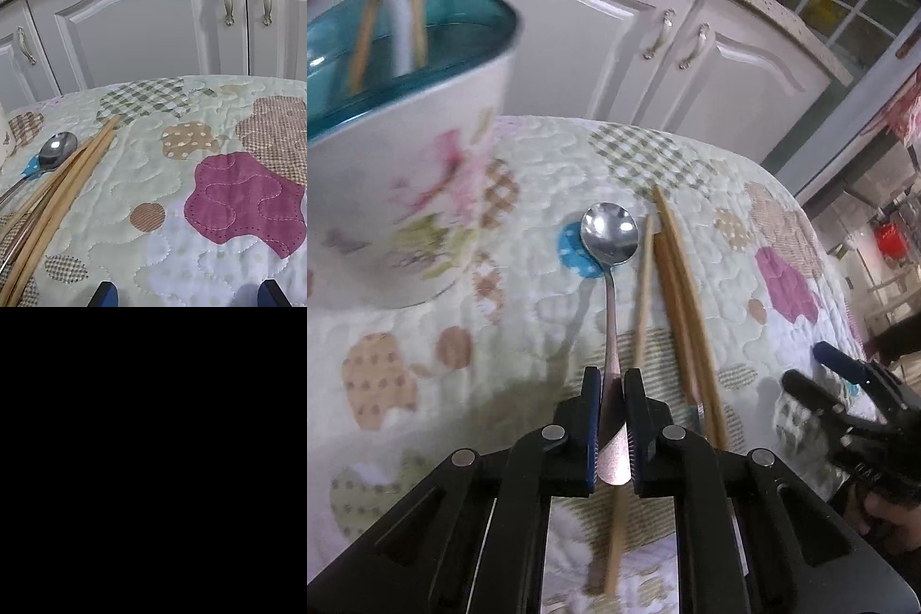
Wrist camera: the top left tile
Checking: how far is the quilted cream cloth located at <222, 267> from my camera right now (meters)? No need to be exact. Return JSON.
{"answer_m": 0.12}

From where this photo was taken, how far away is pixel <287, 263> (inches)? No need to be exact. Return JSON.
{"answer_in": 4}

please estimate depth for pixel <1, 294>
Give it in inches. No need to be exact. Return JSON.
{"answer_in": 5}

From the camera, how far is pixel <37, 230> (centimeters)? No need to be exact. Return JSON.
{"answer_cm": 15}

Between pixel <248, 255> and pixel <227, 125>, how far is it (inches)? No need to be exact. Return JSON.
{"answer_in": 5}

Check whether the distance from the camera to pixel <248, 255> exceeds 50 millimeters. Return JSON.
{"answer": true}

